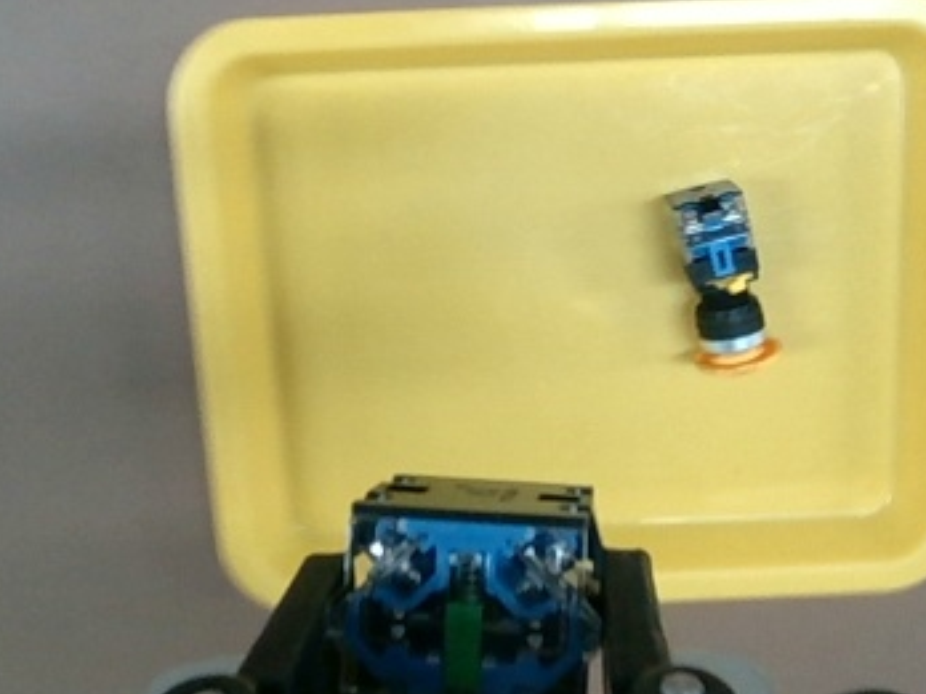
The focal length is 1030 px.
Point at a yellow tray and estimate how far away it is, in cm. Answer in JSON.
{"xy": [437, 285], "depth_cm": 46.1}
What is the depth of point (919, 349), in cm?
45.6
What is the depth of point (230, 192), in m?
0.44
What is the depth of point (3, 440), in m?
0.48
